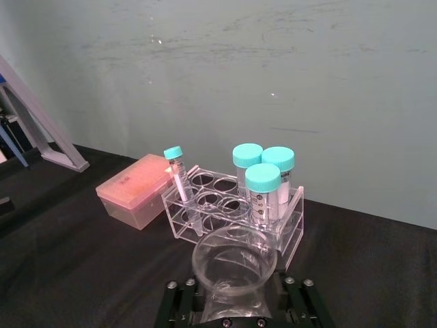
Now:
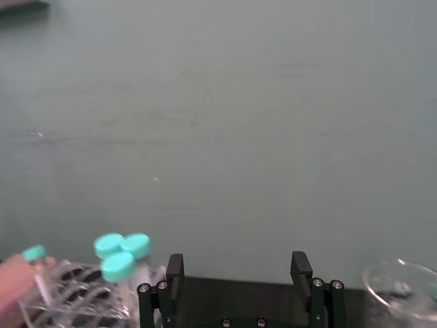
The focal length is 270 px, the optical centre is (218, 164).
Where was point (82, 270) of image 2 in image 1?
[212, 178]
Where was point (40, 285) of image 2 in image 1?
[178, 183]
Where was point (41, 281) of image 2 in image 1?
[178, 180]
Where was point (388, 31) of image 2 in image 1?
out of view
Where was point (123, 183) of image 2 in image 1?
[238, 98]
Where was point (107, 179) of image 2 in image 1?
[222, 92]
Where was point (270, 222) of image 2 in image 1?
[409, 158]
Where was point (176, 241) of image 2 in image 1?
hidden
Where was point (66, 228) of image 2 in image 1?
[180, 139]
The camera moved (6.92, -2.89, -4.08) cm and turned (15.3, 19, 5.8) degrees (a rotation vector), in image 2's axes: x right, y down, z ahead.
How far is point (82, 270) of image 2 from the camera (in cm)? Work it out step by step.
In image 1: (212, 178)
Lens distortion: small
With the camera's turn undone = (212, 178) rotated by (-15.3, -19, -5.8) degrees = (121, 263)
Disparity in x = 121 − 82 = 39 px
Pixels from centre = 121 − 218 = -97 px
Depth = (focal length × move right − pixels from centre × move ahead) / disparity = (270 × 6.92 − (-97) × (-4.08)) / 39 = (1868.4 − 395.76) / 39 = 1472.64 / 39 = 37.8 cm
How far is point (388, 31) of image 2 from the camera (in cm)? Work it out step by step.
In image 1: out of view, so can't triangulate
Depth ≈ 50.0 cm
